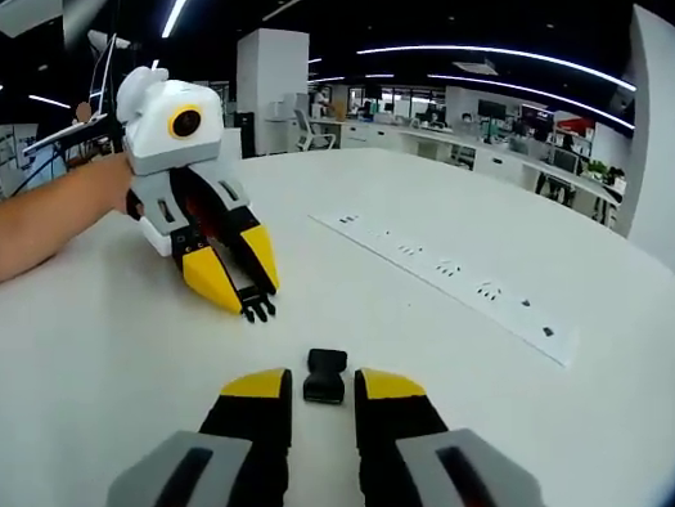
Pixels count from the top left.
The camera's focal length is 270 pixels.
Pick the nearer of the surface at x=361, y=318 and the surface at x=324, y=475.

The surface at x=324, y=475 is nearer.

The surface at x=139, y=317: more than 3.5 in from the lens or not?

Yep.

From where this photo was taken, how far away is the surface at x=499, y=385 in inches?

Roughly 4.7 in from the viewpoint.

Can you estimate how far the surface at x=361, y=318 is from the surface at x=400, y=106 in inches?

roughly 216.1 in

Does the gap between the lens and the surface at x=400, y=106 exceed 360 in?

Nope.

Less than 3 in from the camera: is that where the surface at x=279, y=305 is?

Nope.

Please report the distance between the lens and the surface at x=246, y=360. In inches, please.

About 5.2 in from the camera.

